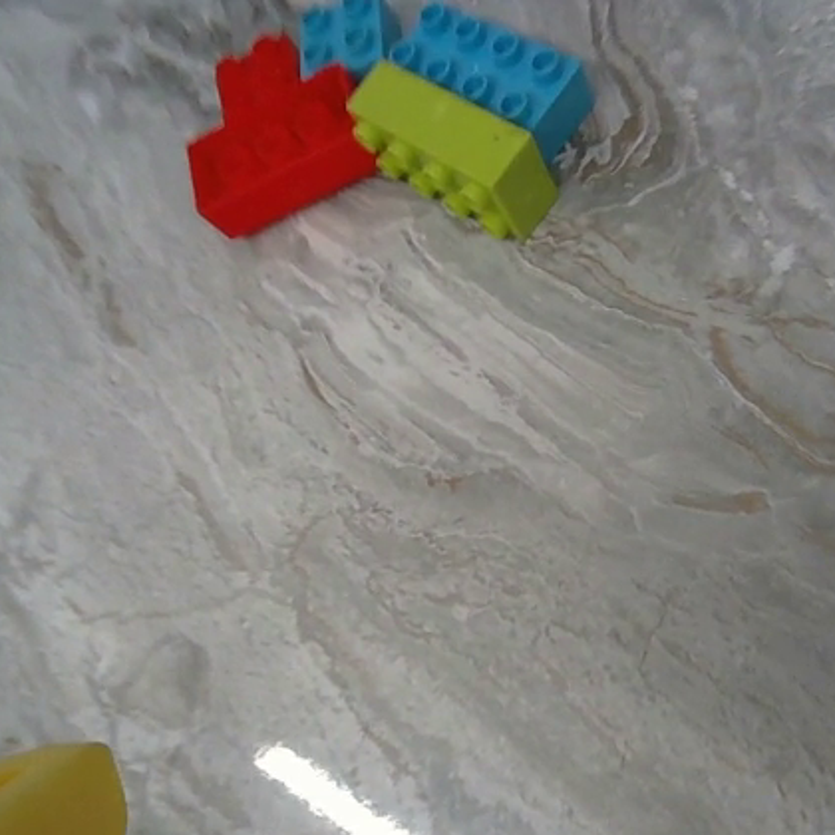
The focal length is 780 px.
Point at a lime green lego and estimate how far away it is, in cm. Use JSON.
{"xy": [462, 158], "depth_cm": 22.3}
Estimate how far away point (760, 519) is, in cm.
20.3
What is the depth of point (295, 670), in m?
0.237
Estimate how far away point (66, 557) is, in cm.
27.8
